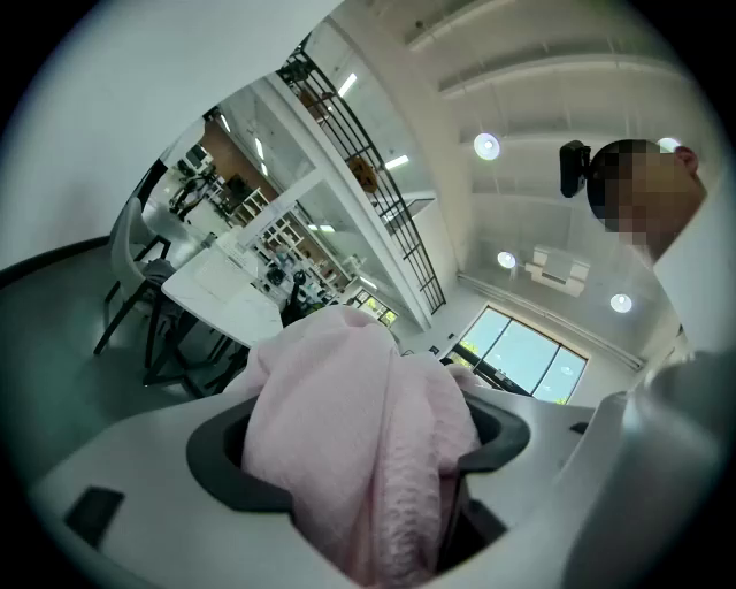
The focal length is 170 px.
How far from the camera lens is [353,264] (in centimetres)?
379.9

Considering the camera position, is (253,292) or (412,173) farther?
(412,173)

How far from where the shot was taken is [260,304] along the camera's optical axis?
1117 mm

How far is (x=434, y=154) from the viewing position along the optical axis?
3538 millimetres

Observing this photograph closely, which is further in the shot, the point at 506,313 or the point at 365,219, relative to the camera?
the point at 506,313

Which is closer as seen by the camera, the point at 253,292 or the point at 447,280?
the point at 253,292

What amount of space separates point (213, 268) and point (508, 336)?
21.175 ft

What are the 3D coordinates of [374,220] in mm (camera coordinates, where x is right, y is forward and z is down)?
(163, 3397, -1552)

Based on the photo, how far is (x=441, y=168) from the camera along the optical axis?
3764 mm

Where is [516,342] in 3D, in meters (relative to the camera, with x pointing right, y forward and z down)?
(4.518, 4.162, 1.403)

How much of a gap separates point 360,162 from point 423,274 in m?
3.447

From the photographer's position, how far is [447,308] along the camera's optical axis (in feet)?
19.050

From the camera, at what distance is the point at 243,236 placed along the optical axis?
254.8 cm

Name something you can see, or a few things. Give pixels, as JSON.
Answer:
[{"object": "cloth", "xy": [357, 436]}]

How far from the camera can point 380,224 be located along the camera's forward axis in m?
3.489

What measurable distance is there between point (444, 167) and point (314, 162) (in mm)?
3405

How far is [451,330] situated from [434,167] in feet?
15.884

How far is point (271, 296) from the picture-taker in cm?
345.9
